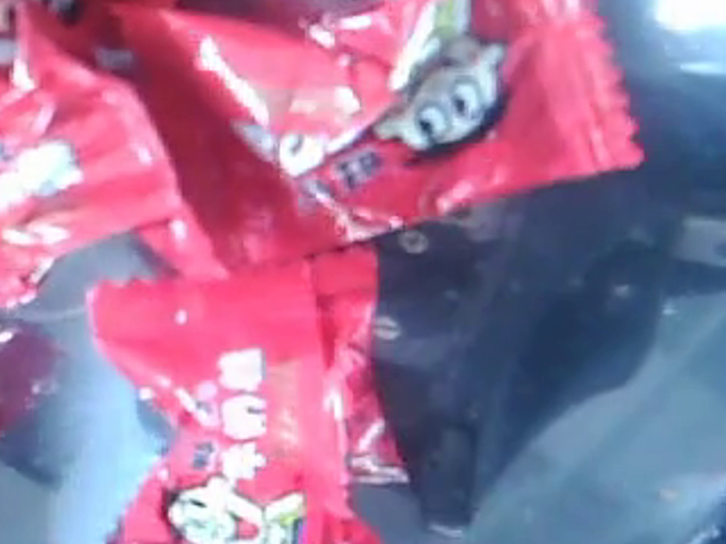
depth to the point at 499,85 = 10 cm
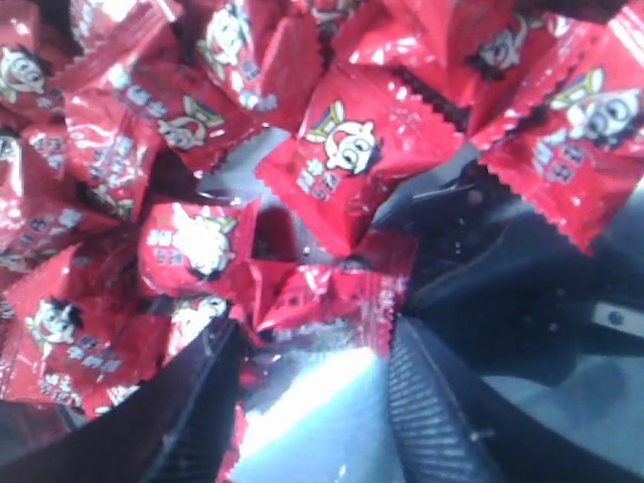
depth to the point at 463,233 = 12 cm
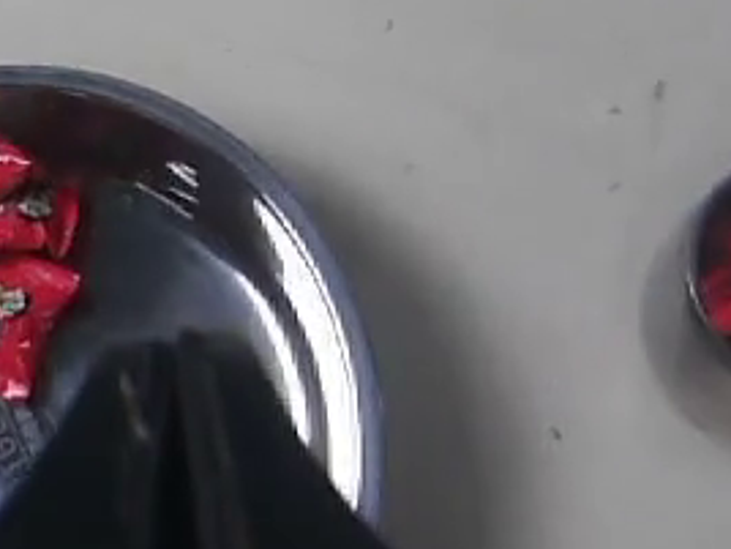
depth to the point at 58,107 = 42 cm
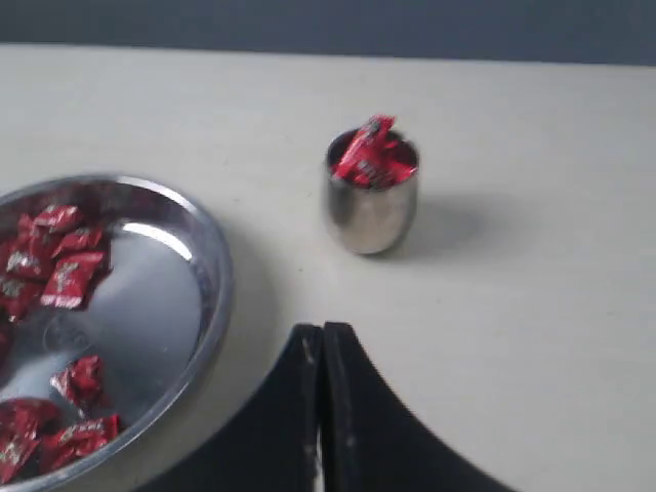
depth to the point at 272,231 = 43 cm
